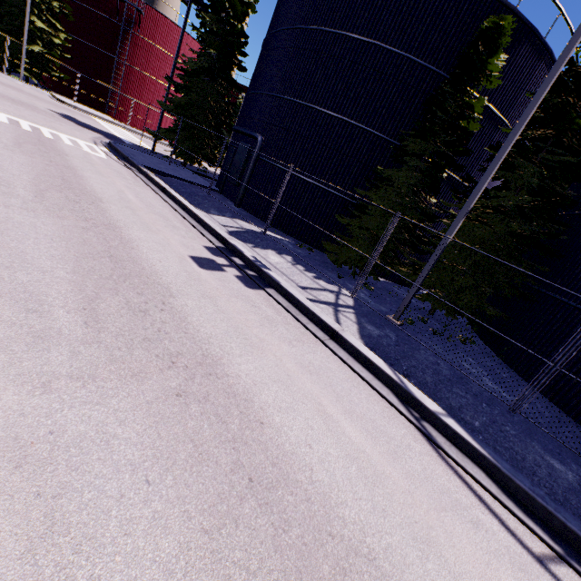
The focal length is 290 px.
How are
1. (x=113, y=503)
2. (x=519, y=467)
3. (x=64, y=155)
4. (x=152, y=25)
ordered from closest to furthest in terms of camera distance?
(x=113, y=503)
(x=519, y=467)
(x=64, y=155)
(x=152, y=25)

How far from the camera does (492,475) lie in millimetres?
4629

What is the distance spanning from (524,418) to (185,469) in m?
8.19

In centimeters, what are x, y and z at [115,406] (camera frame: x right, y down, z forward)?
(-184, 122, 305)

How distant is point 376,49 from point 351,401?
48.7 feet

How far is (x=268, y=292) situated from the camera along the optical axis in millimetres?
7488

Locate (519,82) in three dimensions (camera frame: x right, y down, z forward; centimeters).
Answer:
(1039, -945, 1317)

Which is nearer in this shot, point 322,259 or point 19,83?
point 322,259

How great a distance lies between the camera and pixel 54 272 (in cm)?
458

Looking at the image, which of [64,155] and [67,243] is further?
[64,155]

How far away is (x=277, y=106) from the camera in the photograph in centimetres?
1519

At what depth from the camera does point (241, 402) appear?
151 inches

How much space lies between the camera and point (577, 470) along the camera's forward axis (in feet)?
19.5

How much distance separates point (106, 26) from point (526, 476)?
1853 inches

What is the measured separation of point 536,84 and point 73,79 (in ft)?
141

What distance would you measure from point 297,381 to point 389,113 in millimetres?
13401

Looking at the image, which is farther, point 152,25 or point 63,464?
point 152,25

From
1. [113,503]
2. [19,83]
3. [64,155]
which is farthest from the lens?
[19,83]

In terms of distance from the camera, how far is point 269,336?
223 inches

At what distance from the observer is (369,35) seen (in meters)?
12.6

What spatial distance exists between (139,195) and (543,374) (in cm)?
1316

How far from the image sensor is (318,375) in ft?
17.0

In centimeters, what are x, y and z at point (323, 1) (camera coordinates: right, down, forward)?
(153, -1335, 1341)
